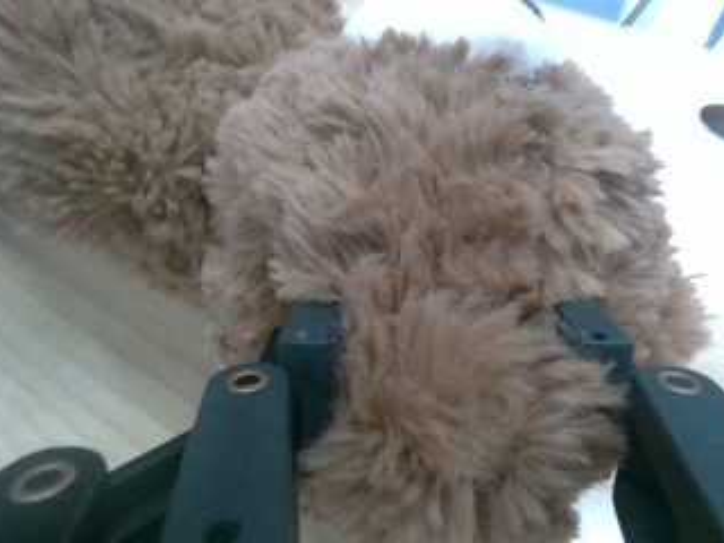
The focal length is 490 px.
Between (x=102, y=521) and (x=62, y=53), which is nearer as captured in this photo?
(x=102, y=521)

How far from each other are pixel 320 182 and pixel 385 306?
28 millimetres

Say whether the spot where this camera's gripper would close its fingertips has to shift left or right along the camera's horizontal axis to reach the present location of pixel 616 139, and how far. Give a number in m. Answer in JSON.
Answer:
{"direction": "right", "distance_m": 0.037}

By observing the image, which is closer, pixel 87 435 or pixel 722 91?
pixel 87 435

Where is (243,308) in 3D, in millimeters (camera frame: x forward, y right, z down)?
(94, -22, 7)

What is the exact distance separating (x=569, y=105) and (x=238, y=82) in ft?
0.351

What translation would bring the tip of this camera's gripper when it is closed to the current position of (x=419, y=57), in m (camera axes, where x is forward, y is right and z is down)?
(0.007, -0.001, -0.059)

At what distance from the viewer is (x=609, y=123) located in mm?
100

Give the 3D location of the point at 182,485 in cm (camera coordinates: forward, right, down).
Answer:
(5.3, -1.9, 2.2)

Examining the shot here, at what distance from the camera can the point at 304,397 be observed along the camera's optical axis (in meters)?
0.077

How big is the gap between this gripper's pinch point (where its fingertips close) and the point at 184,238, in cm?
7.4

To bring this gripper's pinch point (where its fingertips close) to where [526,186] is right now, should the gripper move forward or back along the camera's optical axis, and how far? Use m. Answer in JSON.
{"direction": "back", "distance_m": 0.025}

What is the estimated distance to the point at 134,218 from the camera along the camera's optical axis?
140 millimetres

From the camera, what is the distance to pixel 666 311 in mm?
89

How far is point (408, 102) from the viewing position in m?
0.101

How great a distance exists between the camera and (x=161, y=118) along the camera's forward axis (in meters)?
0.146

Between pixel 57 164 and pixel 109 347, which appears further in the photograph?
pixel 109 347

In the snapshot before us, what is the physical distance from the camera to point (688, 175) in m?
0.238

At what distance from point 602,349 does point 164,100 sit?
5.45 inches

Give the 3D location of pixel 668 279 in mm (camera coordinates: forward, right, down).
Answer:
(89, 58, 1)

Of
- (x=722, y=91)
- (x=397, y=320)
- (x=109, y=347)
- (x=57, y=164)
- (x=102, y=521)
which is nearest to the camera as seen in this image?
(x=102, y=521)

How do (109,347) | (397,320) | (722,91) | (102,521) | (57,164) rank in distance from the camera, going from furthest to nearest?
(722,91)
(109,347)
(57,164)
(397,320)
(102,521)

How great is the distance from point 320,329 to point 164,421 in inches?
4.44

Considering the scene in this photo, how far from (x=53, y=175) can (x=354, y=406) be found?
0.113m

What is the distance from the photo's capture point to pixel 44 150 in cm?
13.8

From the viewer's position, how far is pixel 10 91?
141 millimetres

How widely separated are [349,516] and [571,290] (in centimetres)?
5.1
